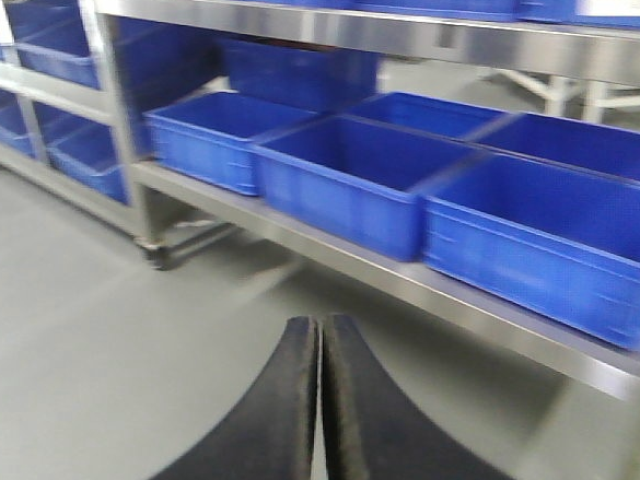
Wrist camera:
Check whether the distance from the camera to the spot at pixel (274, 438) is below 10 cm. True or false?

true

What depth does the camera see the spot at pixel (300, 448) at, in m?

Roughly 0.069 m.

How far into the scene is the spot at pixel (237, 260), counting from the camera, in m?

About 1.902 m.

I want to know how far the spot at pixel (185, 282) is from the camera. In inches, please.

Approximately 70.6 in.

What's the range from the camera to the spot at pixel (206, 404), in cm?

Around 133.4 cm.

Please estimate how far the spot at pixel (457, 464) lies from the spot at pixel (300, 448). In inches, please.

Somewhere around 0.8 in.

